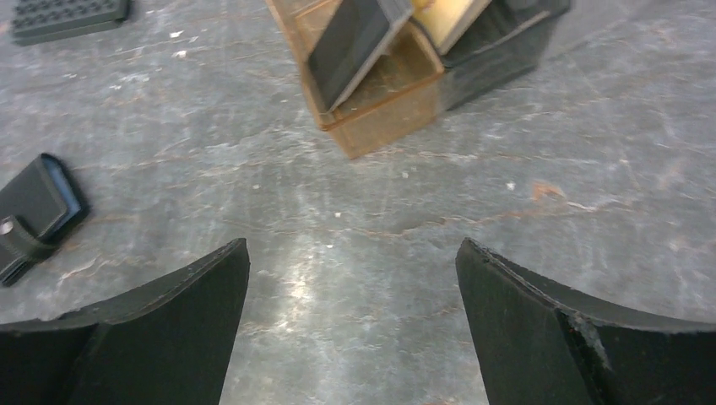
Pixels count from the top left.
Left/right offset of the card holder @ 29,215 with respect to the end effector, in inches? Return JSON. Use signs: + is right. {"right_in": -10.9}
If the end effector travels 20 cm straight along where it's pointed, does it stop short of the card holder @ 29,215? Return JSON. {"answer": false}
